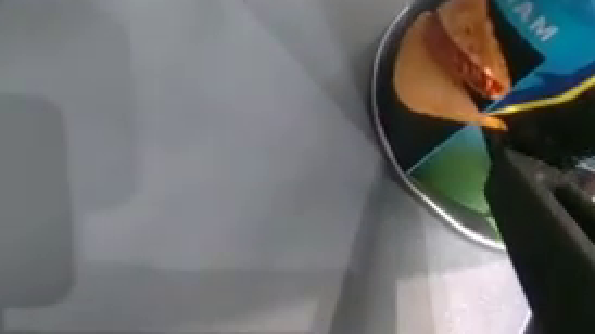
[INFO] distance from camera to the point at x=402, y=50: 0.153 m
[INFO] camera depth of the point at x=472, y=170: 0.147 m
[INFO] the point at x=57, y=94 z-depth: 0.150 m
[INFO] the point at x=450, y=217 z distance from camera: 0.160 m
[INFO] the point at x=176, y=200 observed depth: 0.148 m
